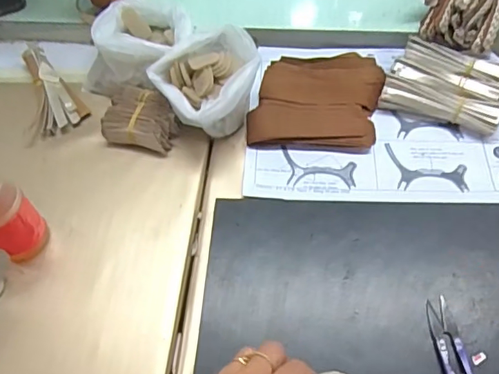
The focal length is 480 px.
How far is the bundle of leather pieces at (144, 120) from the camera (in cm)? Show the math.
Edges: (104, 114), (178, 130)
True size ≈ 8.4 cm
Apparent size = √((178 - 104)² + (130 - 114)²) = 76 px
Depth = focal length × true size / apparent size = 480 × 8.4 / 76 = 53.1 cm
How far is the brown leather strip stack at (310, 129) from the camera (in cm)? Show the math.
Edges: (246, 123), (374, 128)
True size ≈ 13.9 cm
Apparent size = √((374 - 246)² + (128 - 123)²) = 128 px
Depth = focal length × true size / apparent size = 480 × 13.9 / 128 = 52.1 cm
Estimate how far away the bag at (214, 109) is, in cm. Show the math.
Edges: (173, 110), (257, 48)
True size ≈ 11.3 cm
Apparent size = √((257 - 173)² + (110 - 48)²) = 104 px
Depth = focal length × true size / apparent size = 480 × 11.3 / 104 = 52.2 cm
